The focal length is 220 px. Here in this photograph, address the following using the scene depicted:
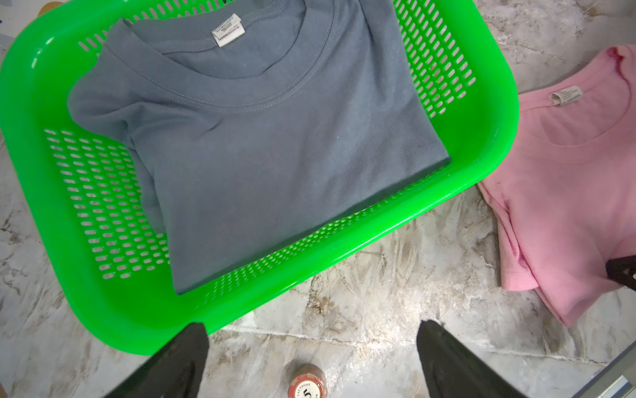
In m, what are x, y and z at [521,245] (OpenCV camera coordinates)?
(0.246, 0.045, 0.264)

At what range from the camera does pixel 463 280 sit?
260 mm

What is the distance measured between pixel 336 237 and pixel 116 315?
166 mm

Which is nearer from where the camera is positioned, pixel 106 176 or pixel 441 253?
pixel 106 176

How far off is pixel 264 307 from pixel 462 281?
0.757 ft

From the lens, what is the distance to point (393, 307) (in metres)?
0.26

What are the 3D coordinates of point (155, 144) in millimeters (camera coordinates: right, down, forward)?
(-140, -50, 196)

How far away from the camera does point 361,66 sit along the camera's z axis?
0.20 m

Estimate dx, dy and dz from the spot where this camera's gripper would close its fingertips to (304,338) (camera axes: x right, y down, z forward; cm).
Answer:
(-1.2, 8.9, 15.2)

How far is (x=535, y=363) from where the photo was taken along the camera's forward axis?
0.25 metres

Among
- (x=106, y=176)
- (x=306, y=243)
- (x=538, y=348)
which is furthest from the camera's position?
(x=538, y=348)

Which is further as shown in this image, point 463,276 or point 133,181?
point 463,276

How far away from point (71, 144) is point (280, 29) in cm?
20.7

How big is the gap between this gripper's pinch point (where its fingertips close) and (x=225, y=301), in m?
0.09

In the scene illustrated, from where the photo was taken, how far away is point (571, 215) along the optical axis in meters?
0.27

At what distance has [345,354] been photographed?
0.813 feet

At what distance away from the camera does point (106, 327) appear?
15.3 cm

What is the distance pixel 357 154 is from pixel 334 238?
0.244ft

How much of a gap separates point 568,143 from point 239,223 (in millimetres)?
406

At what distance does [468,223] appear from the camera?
0.877 ft

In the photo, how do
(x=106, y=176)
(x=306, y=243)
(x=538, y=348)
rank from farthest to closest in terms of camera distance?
1. (x=538, y=348)
2. (x=106, y=176)
3. (x=306, y=243)

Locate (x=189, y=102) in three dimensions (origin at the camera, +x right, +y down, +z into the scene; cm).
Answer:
(-11.1, -8.5, 19.8)

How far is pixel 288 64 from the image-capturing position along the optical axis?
19.9cm

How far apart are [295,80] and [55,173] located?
206 mm

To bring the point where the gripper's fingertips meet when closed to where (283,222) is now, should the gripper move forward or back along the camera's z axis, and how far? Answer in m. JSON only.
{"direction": "forward", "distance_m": 0.094}

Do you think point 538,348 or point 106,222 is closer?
point 106,222

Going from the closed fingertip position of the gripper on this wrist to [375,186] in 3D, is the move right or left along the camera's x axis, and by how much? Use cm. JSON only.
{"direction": "right", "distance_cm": 5.1}
